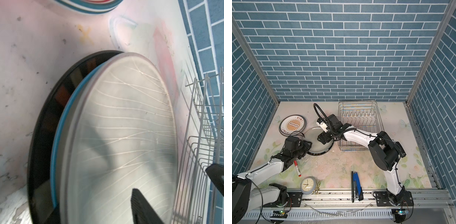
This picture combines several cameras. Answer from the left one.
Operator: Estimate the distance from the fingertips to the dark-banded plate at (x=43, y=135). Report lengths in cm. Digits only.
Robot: 5.8
